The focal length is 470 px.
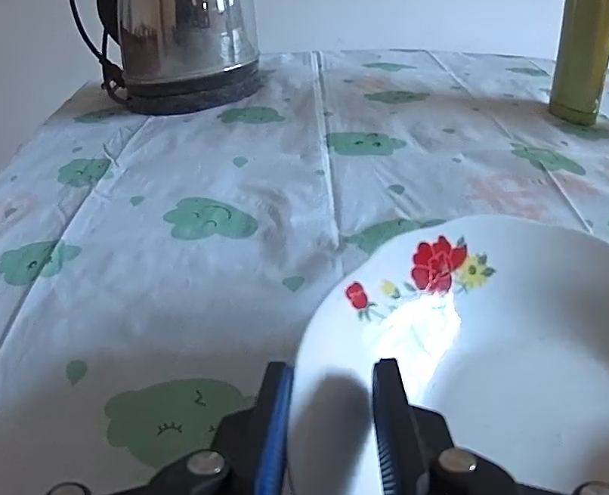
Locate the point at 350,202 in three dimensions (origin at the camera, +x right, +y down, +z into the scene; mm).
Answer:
(29, -29, 294)

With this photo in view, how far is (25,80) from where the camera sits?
1.624 metres

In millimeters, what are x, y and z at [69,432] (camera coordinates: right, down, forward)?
(-100, 76, 165)

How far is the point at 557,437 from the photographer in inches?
5.28

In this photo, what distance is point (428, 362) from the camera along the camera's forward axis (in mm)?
152

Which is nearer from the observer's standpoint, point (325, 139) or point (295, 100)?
point (325, 139)

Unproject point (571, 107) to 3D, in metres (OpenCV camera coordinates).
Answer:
(0.280, -0.150, 0.414)

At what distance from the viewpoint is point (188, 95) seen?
1.448 feet

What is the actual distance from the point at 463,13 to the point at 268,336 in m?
1.749

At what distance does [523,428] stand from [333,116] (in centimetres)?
33.5

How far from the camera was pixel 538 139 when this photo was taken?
0.373m

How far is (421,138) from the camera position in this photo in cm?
37.0

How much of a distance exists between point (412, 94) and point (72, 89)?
1696 millimetres

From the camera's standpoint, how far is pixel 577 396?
14.5 cm

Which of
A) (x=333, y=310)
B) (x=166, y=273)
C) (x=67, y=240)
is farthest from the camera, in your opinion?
(x=67, y=240)

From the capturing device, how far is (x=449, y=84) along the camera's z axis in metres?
0.498

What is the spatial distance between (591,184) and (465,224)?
0.724ft

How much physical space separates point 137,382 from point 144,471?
0.152ft

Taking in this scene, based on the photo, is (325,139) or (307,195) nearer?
(307,195)

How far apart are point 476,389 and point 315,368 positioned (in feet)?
0.222

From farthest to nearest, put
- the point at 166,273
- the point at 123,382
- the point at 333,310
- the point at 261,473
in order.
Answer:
the point at 166,273 → the point at 123,382 → the point at 333,310 → the point at 261,473

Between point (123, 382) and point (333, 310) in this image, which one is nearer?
point (333, 310)

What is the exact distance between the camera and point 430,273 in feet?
0.525
